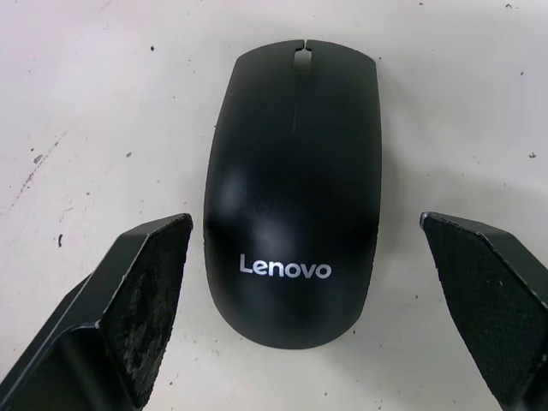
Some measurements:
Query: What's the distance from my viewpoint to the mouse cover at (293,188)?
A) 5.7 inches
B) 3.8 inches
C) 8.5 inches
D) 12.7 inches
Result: B
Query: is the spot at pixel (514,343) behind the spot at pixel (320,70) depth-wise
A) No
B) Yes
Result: A
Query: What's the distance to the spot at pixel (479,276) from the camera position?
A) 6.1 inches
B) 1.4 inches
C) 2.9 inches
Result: C
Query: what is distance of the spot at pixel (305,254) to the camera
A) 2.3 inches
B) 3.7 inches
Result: B
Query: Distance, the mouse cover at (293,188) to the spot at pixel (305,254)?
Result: 0.8 inches
